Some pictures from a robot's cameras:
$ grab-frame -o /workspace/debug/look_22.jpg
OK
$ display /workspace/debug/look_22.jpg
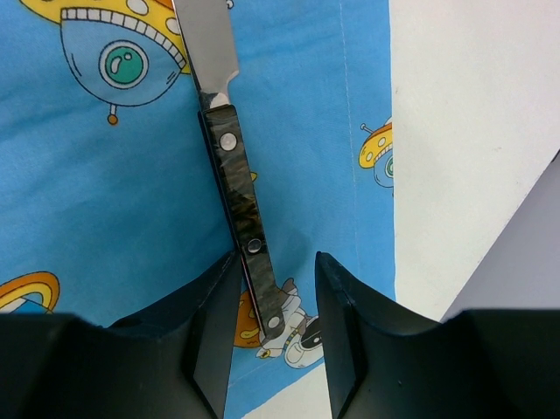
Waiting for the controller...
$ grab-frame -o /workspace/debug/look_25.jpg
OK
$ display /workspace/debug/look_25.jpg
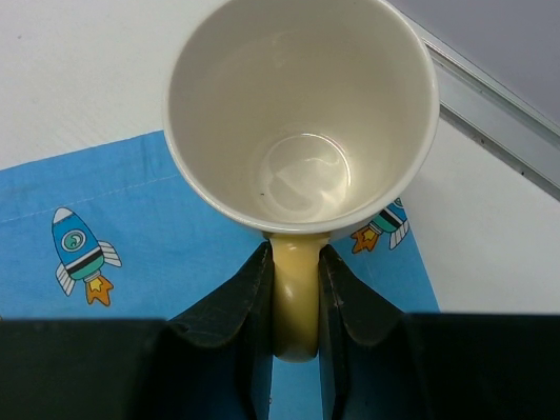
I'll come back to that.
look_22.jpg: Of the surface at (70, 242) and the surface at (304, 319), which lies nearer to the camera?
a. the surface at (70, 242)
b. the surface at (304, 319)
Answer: a. the surface at (70, 242)
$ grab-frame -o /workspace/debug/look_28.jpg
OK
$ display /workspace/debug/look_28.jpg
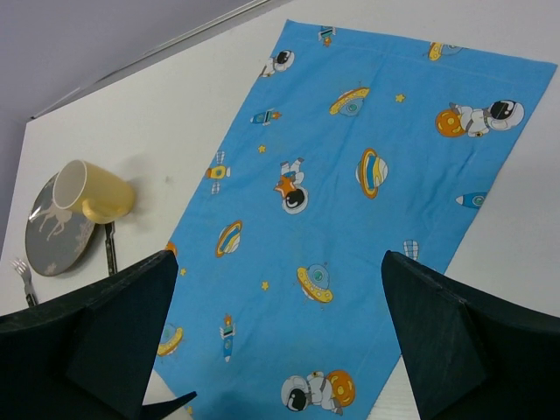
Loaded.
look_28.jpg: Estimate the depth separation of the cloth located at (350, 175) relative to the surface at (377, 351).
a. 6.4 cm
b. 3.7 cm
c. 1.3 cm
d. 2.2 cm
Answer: a. 6.4 cm
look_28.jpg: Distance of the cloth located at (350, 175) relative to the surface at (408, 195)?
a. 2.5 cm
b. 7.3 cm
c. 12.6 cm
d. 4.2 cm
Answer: b. 7.3 cm
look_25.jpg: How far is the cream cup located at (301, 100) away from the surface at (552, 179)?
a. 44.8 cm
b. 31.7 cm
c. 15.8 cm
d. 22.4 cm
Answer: c. 15.8 cm
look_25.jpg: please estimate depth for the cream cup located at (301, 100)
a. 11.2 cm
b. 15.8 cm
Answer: b. 15.8 cm
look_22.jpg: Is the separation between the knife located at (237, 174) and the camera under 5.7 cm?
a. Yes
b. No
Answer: b. No
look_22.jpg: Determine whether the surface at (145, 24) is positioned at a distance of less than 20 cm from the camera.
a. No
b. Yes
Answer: b. Yes
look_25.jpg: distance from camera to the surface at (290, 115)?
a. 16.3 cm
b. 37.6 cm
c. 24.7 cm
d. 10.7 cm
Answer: a. 16.3 cm
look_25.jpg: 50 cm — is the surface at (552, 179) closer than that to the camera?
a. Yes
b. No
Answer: a. Yes
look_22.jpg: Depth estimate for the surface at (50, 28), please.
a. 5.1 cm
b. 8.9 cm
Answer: b. 8.9 cm
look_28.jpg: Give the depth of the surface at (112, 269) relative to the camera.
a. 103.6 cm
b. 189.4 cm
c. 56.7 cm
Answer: c. 56.7 cm
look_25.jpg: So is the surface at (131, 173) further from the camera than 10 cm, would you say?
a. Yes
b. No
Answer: a. Yes
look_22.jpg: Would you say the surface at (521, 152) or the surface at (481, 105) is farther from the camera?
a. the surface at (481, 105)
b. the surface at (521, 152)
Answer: b. the surface at (521, 152)
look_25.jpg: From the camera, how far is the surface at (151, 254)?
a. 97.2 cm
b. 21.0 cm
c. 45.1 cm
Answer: b. 21.0 cm
